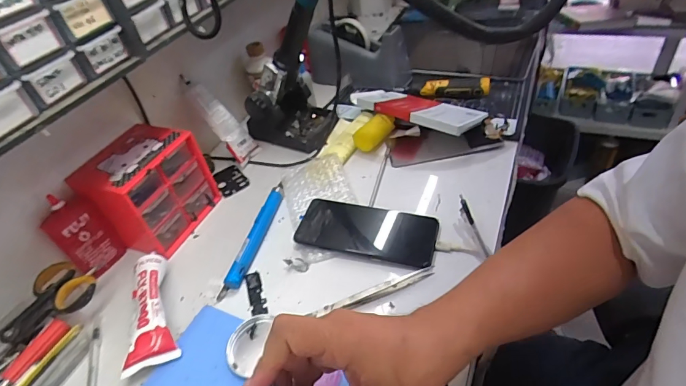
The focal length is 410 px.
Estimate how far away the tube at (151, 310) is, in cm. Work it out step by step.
Edges: (151, 252), (136, 373)
True span across the line of sight ≈ 13.5 cm
Apparent span = sqrt((151 - 136)^2 + (373 - 252)^2) = 122 px
Depth = focal length * true span / apparent span = 410 * 13.5 / 122 = 45.4 cm
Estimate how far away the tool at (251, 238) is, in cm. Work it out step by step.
Edges: (280, 183), (220, 300)
True span across the line of sight ≈ 17.1 cm
Apparent span = sqrt((280 - 220)^2 + (300 - 183)^2) = 131 px
Depth = focal length * true span / apparent span = 410 * 17.1 / 131 = 53.5 cm
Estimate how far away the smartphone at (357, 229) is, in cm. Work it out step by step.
Edges: (302, 218), (435, 245)
True span across the line of sight ≈ 17.0 cm
Apparent span = sqrt((435 - 302)^2 + (245 - 218)^2) = 136 px
Depth = focal length * true span / apparent span = 410 * 17.0 / 136 = 51.2 cm
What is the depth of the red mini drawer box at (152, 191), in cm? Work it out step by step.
Edges: (101, 149), (188, 237)
True span across the line of sight ≈ 16.6 cm
Apparent span = sqrt((188 - 101)^2 + (237 - 149)^2) = 124 px
Depth = focal length * true span / apparent span = 410 * 16.6 / 124 = 54.9 cm
